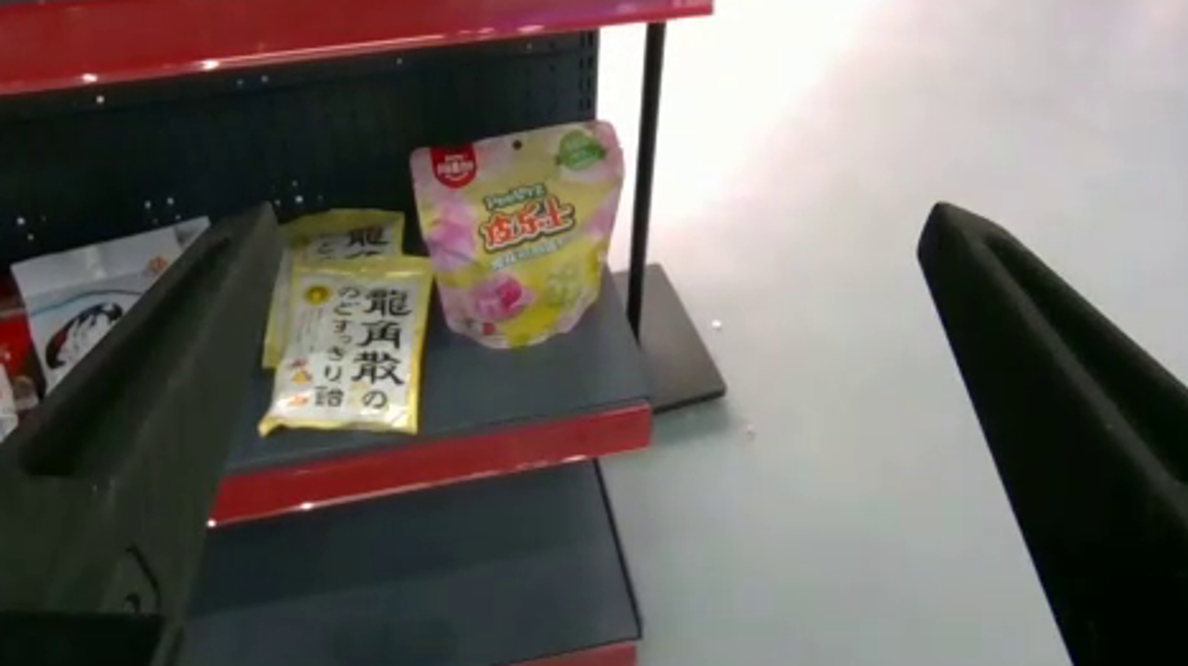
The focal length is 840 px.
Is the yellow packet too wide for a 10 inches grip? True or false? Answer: false
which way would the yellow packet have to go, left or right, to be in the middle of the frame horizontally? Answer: right
